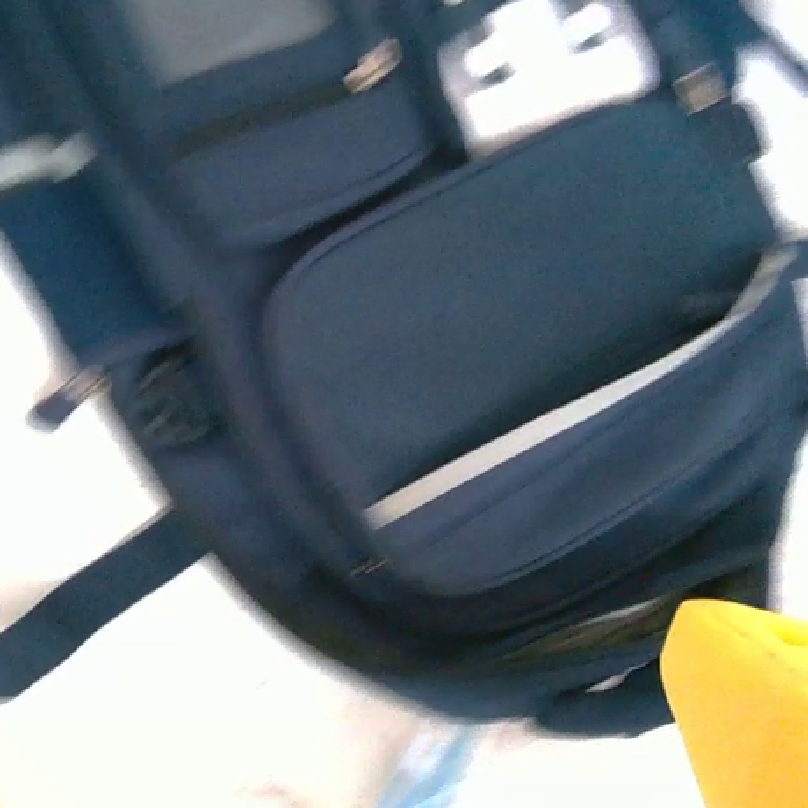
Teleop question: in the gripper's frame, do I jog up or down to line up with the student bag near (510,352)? Shift down.
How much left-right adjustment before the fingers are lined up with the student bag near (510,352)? 0.076 m right, approximately.
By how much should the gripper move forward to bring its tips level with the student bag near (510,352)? Approx. 0.190 m.
